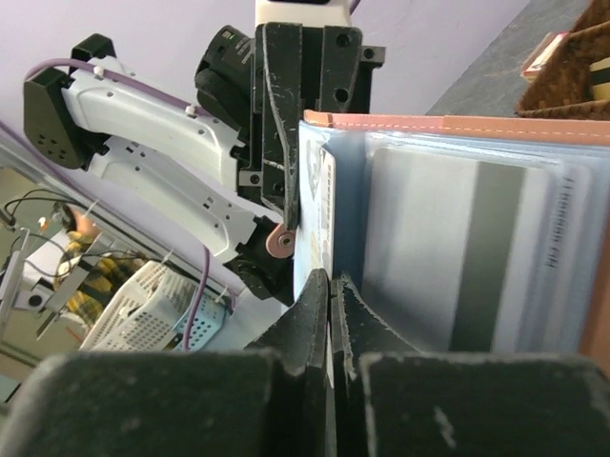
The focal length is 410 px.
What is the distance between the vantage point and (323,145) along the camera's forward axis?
140mm

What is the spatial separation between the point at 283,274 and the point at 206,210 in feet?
0.432

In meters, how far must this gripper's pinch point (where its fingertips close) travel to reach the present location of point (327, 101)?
0.110

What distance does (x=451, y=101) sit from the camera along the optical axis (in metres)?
0.671

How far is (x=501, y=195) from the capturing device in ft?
0.346

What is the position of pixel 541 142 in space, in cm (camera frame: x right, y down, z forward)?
(6.2, -2.3, 10.4)

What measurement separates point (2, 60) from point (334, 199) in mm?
847

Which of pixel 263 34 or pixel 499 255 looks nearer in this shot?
pixel 499 255

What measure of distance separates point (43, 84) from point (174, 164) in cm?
15.2

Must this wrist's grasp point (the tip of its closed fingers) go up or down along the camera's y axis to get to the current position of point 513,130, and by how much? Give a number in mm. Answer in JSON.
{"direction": "up", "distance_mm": 45}

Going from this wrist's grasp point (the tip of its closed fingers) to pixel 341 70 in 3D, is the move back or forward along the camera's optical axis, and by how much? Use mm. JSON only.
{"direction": "forward", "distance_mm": 73}

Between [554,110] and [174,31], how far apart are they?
0.647 meters

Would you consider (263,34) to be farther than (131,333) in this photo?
No

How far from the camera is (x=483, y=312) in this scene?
4.45 inches

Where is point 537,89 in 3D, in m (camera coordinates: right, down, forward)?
(0.206, -0.124, 0.349)

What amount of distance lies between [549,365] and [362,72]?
23.7cm

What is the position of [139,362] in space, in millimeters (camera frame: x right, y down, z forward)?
(-13, 11, 35)

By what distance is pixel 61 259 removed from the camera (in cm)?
87.3

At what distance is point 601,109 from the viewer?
0.267 m

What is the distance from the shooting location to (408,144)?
0.126m

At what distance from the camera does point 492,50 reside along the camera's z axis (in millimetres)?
662

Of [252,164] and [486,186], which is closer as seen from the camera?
[486,186]

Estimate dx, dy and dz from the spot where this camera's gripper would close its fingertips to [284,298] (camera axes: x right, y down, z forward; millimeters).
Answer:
(-37, 79, 420)

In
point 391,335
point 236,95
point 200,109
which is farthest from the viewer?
point 200,109

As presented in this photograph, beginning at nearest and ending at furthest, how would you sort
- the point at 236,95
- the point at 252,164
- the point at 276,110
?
the point at 276,110 → the point at 252,164 → the point at 236,95

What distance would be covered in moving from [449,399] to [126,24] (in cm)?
84.0

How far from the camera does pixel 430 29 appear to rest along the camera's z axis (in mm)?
745
